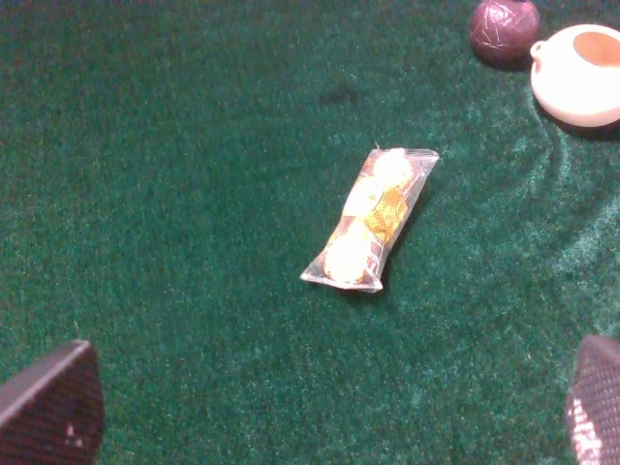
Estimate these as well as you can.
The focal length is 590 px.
**Depth of pixel (538, 428) from the viewer? In cm, please. Leave out the unit.**
35.7

**Between pixel (98, 193) and pixel (538, 428), what's the distance? In cm, please. Leave out the unit.**
33.7

**what is distance of pixel (591, 281) to the camera
In cm, please. Leave out the unit.**
41.5

**Please compare pixel (468, 94) and pixel (439, 274) and say which is nearer to the camera.**
pixel (439, 274)

**how far away is pixel (299, 154) from the camera in this shot
In cm, please. Leave out the unit.**
46.8

